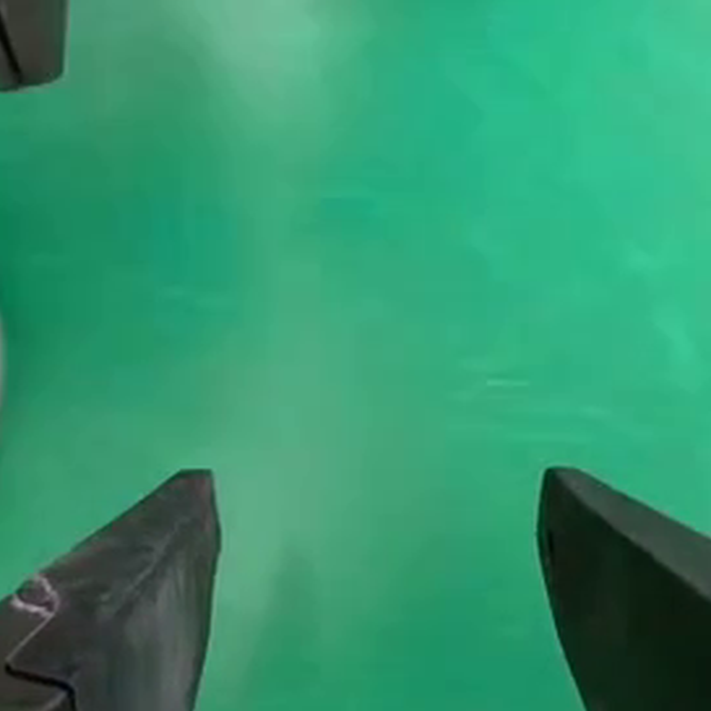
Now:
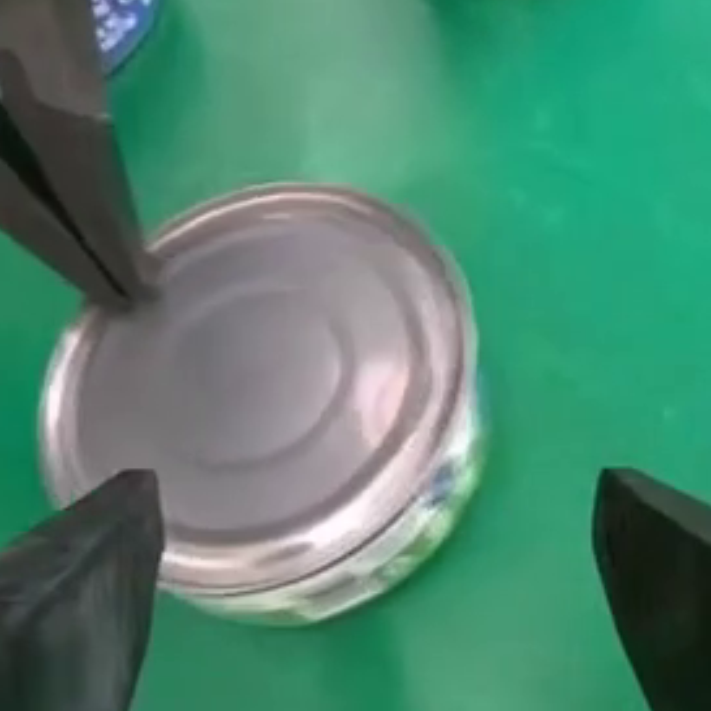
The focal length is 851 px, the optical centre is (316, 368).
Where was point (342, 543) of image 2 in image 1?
moved
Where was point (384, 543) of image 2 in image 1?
moved
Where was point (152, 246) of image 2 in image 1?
moved
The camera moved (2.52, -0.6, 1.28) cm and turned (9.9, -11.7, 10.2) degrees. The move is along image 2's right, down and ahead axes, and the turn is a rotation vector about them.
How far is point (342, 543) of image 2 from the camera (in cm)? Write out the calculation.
In image 1: it moved, so can't triangulate
Depth by eye ≈ 14.3 cm
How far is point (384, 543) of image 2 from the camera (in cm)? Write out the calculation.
In image 1: it moved, so can't triangulate
Depth by eye ≈ 14.6 cm
